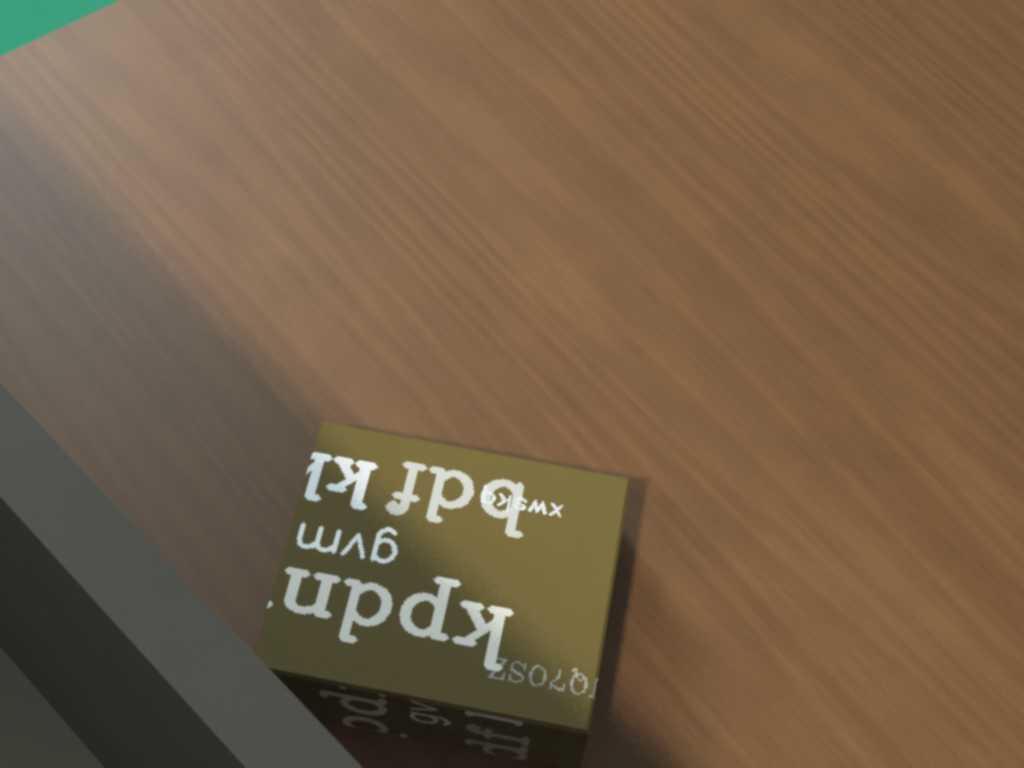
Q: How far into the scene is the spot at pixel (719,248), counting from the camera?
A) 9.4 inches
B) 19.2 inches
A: B) 19.2 inches
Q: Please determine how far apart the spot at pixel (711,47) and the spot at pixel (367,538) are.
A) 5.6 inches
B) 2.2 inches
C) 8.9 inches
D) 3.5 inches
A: C) 8.9 inches
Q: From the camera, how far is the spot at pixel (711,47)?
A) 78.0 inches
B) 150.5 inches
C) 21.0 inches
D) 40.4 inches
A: C) 21.0 inches
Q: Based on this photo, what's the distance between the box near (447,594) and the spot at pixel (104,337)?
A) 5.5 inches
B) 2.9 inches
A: A) 5.5 inches
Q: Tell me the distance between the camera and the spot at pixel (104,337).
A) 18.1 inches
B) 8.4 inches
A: A) 18.1 inches
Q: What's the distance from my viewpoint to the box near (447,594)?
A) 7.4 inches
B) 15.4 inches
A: B) 15.4 inches
